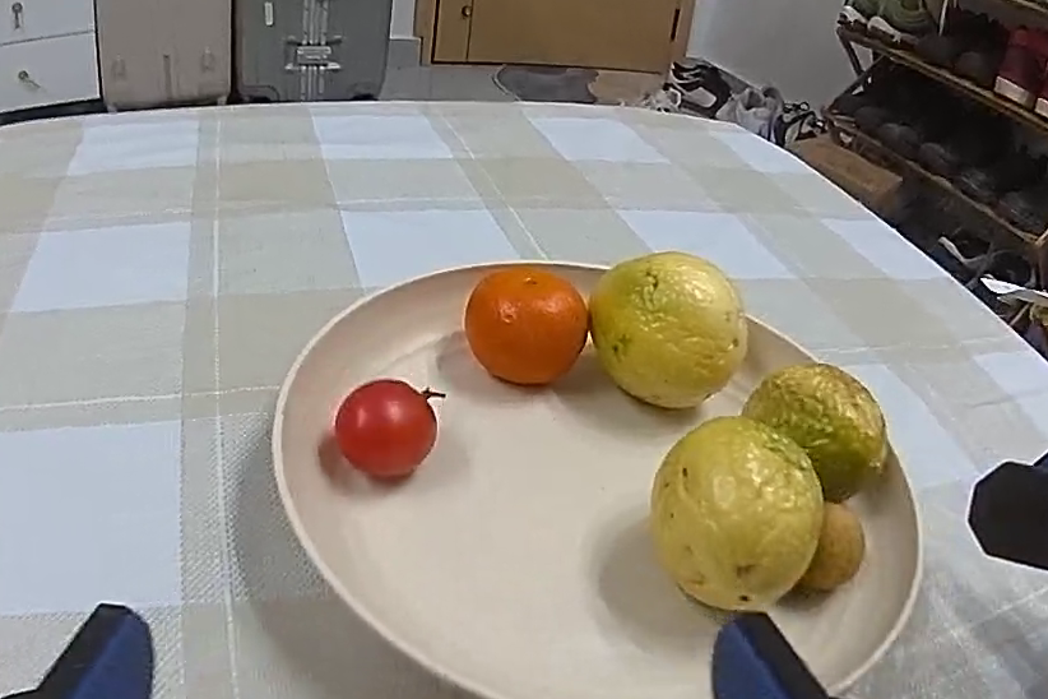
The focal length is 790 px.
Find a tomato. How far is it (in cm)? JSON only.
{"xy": [383, 430], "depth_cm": 26.0}
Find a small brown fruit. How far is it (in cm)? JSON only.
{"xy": [829, 547], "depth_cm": 23.4}
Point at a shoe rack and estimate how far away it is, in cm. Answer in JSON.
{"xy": [984, 21], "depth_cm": 146.3}
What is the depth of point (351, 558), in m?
0.242
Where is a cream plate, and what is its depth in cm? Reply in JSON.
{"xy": [451, 517], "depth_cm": 26.4}
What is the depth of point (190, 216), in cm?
42.7
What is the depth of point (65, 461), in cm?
27.0
